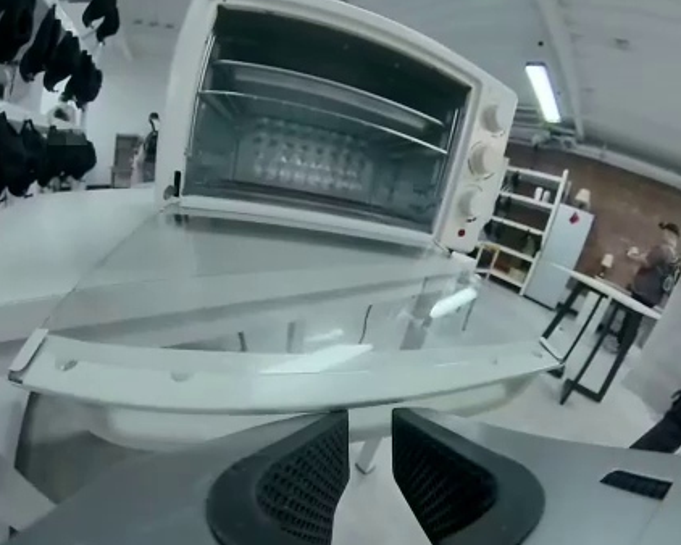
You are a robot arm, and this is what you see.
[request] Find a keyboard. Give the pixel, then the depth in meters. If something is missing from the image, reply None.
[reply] None
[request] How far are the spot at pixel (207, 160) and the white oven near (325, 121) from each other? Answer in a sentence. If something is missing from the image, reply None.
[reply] The distance of the spot at pixel (207, 160) from the white oven near (325, 121) is about 0.15 metres.
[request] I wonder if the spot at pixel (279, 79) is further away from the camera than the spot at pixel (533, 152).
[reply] No.
